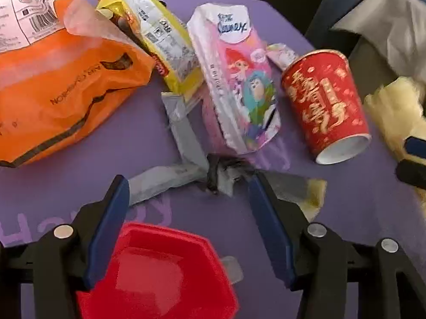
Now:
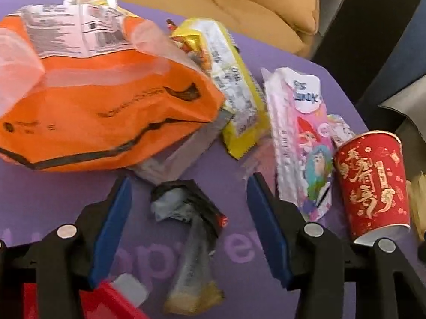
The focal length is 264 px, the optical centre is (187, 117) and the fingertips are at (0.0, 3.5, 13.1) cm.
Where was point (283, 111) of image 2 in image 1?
[208, 45]
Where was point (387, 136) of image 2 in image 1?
[328, 54]
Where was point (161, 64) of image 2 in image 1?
[94, 41]
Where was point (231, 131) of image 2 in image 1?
[173, 79]
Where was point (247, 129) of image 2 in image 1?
[190, 73]
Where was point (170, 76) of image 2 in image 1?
[104, 50]
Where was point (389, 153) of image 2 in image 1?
[333, 69]
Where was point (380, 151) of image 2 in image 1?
[323, 69]
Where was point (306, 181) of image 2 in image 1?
[245, 108]
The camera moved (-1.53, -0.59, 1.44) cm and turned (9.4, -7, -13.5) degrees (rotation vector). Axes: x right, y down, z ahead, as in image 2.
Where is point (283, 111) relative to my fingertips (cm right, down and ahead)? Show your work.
In image 1: (208, 45)
Lens distortion: too large to triangulate
Depth ≈ 16.6 cm
Right of the camera ≈ 6.3 cm
Down from the camera ≈ -0.4 cm
From the fingertips = (right, down, depth) - fingertips = (6.3, -0.4, 16.6) - (0.0, 3.5, 13.1) = (6.3, -3.9, 3.5) cm
Is that point where the fingertips would close? no
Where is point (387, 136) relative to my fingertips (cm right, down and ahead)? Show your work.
In image 1: (328, 54)
Lens distortion: too large to triangulate
Depth ≈ 17.8 cm
Right of the camera ≈ 17.1 cm
Down from the camera ≈ 1.6 cm
From the fingertips = (right, down, depth) - fingertips = (17.1, 1.6, 17.8) - (0.0, 3.5, 13.1) = (17.1, -1.9, 4.7) cm
Is that point where the fingertips would close? no
